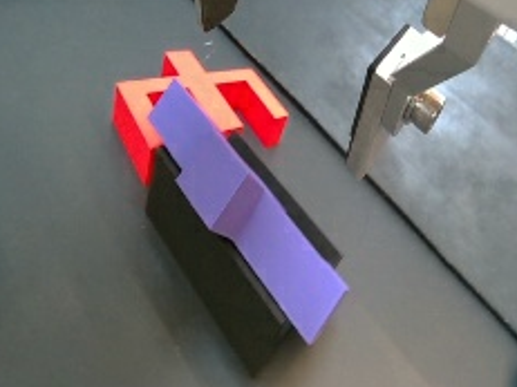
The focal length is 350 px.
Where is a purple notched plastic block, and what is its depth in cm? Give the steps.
Pixel: (220, 186)
Endpoints: (219, 232), (268, 190)
Size in pixels = sqrt((268 - 219)^2 + (232 - 190)^2) = 65 px
Physical size: about 3.7 cm
Depth = focal length * physical size / size in pixels = 350 * 3.7 / 65 = 19.9 cm
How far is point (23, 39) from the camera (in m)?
0.336
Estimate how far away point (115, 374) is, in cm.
19.2
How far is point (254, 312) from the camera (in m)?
0.204
